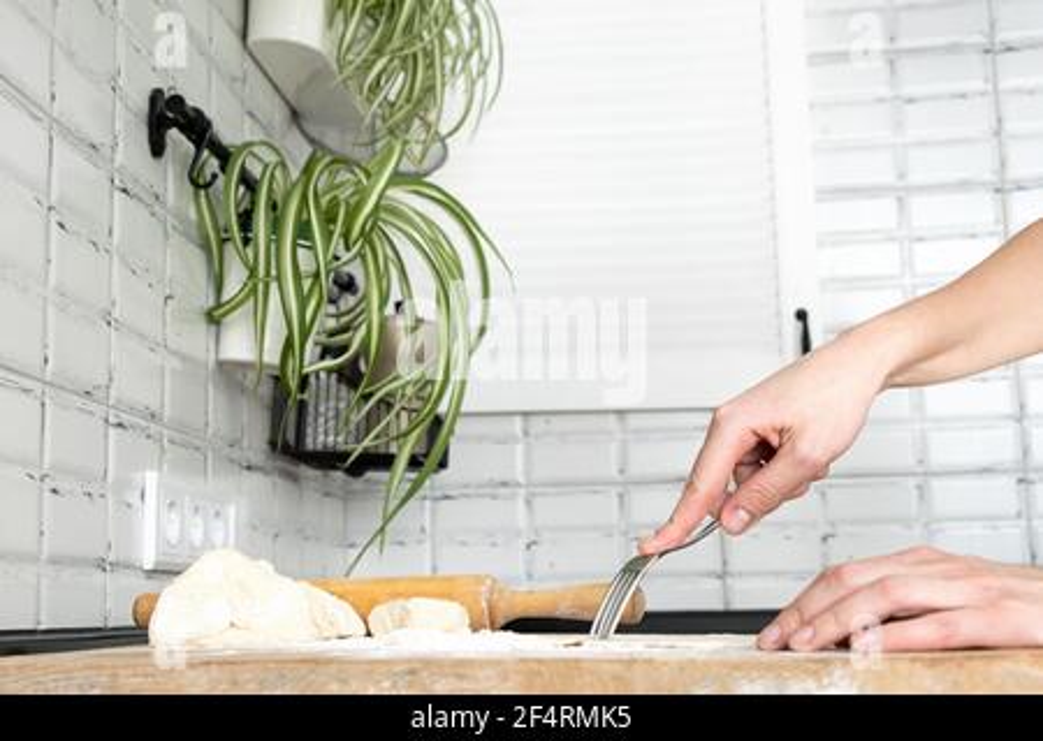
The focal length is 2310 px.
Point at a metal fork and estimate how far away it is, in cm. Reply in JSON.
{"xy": [631, 584], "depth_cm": 150.0}
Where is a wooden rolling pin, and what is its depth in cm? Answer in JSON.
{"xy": [464, 591], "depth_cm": 159.7}
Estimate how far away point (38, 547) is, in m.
1.578
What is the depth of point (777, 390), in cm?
150.9
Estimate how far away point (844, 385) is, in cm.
153.4
